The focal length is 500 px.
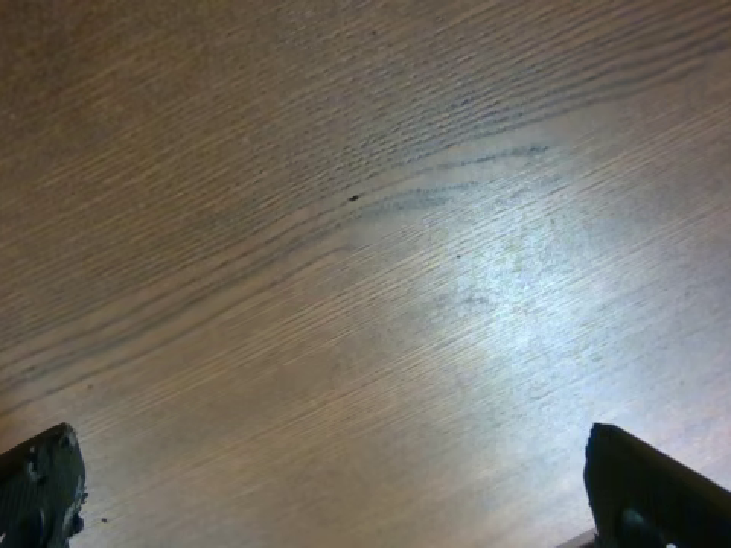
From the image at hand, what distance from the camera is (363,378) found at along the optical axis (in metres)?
0.25

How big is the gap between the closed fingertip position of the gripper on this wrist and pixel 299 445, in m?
0.18

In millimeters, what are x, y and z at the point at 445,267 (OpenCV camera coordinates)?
(37, -3, 239)

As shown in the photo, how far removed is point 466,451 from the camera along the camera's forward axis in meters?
0.30

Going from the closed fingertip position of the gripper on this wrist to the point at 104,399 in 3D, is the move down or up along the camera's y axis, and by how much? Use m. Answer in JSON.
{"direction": "down", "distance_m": 0.023}

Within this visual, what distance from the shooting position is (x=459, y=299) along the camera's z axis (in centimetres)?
25.0

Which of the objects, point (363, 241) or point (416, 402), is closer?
point (363, 241)

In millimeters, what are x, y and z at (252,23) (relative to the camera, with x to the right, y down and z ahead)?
(-40, -88, 170)

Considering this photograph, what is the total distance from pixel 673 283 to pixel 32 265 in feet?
1.05

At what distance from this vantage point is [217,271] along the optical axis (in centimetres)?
20.6

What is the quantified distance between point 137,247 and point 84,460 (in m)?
0.12

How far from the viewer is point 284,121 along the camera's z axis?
0.19 m

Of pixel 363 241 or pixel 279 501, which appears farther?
pixel 279 501

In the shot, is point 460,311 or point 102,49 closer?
point 102,49

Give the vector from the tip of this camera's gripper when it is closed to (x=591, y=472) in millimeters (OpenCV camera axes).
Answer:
(51, 3, 2)

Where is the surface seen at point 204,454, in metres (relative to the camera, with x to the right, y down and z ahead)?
(-0.082, 0.092, 0.246)

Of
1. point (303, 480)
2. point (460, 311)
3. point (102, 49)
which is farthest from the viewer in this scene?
point (303, 480)

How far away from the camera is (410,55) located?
19.1 cm

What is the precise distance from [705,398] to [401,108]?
295 mm

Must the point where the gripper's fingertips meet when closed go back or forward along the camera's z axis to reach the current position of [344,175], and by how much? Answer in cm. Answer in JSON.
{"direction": "forward", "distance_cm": 11.0}

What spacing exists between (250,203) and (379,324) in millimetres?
88

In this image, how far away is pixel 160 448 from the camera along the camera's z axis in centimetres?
23.7

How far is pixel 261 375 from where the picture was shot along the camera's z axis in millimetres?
235

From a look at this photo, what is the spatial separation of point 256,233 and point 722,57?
0.728 feet

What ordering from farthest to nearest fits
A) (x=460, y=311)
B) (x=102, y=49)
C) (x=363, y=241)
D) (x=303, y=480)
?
1. (x=303, y=480)
2. (x=460, y=311)
3. (x=363, y=241)
4. (x=102, y=49)

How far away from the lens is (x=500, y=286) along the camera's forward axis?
0.25m

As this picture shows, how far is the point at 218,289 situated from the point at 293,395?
7.0 cm
